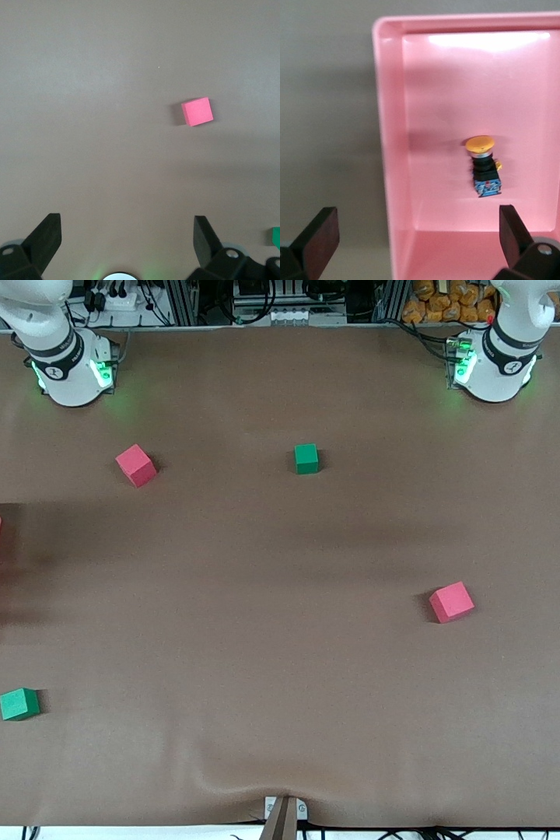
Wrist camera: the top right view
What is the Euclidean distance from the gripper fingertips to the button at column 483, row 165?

approx 8.6 in

